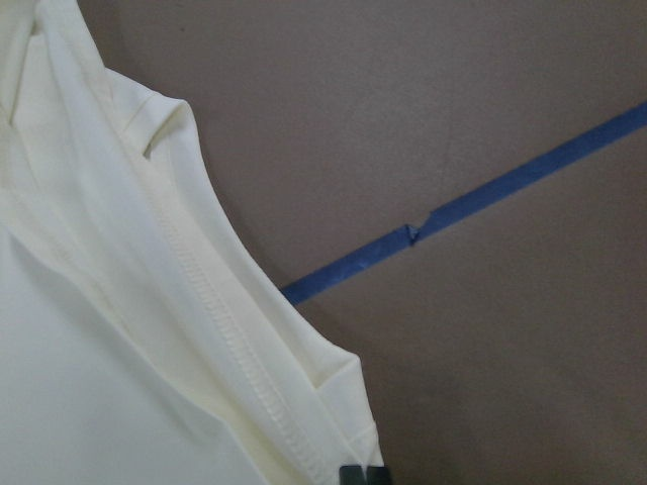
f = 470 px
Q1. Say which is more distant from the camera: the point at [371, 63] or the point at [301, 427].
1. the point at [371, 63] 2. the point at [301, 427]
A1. 1

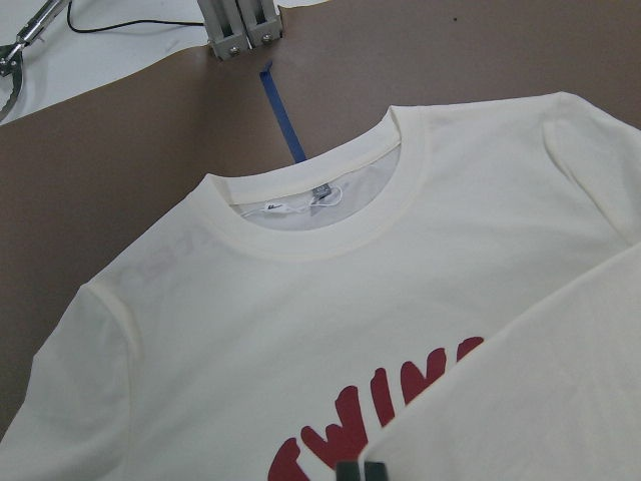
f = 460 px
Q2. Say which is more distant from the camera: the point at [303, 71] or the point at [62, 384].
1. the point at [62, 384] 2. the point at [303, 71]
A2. 2

